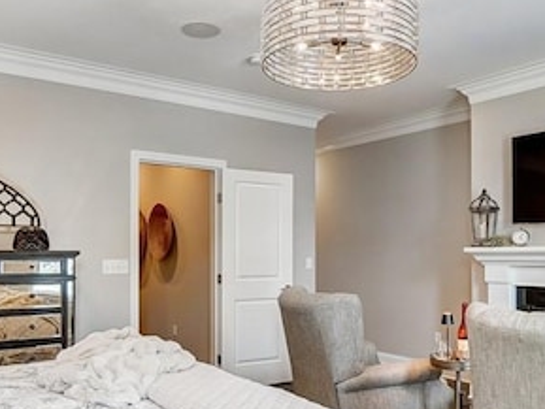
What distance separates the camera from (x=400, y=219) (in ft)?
20.2

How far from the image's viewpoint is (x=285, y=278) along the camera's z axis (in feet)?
18.0

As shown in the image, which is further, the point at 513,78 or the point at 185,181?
the point at 185,181

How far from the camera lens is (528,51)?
163 inches

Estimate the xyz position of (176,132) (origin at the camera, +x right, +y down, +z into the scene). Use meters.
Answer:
(-0.83, -0.60, 5.00)

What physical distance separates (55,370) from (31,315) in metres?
1.71

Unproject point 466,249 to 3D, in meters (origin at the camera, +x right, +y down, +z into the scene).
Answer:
(1.66, 0.40, 4.68)

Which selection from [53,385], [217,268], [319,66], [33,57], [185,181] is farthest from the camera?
[185,181]

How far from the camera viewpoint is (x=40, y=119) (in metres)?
4.36

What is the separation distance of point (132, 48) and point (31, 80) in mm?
851

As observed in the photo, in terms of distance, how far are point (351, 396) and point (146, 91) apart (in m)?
3.09

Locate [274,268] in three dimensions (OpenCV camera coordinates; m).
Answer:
(0.02, 0.64, 5.43)

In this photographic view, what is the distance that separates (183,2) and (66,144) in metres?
1.64

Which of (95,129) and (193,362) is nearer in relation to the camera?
(193,362)

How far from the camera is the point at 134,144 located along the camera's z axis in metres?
4.77

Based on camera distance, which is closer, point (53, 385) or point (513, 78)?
point (53, 385)

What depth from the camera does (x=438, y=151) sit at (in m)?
5.79

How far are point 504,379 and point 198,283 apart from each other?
12.7 feet

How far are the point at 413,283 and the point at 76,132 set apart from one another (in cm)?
364

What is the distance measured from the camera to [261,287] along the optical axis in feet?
17.5

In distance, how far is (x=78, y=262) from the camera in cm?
438

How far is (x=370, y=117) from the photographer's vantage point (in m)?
6.04

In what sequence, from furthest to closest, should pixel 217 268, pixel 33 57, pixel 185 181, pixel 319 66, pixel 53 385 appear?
pixel 185 181, pixel 217 268, pixel 33 57, pixel 319 66, pixel 53 385
